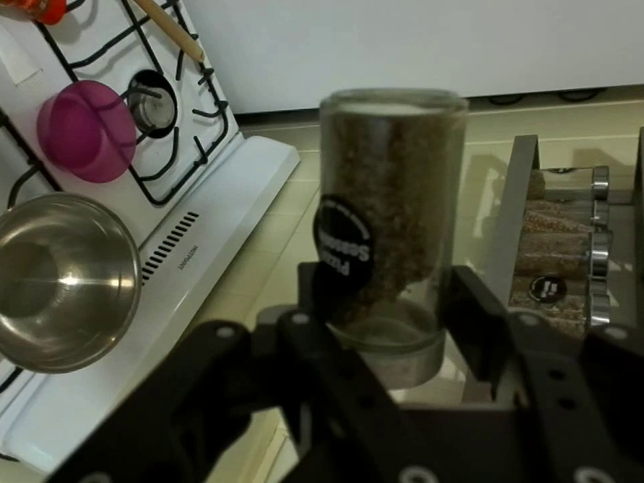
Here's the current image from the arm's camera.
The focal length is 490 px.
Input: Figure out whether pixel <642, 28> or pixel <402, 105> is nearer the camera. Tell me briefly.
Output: Looks like pixel <402, 105>.
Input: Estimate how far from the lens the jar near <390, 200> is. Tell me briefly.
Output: Looks like 13cm.
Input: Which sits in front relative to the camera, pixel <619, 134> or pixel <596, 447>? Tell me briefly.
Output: Pixel <596, 447>, by the look of it.
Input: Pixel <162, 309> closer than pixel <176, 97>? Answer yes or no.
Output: Yes.
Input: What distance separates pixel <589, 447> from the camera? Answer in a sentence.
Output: The depth is 8cm.
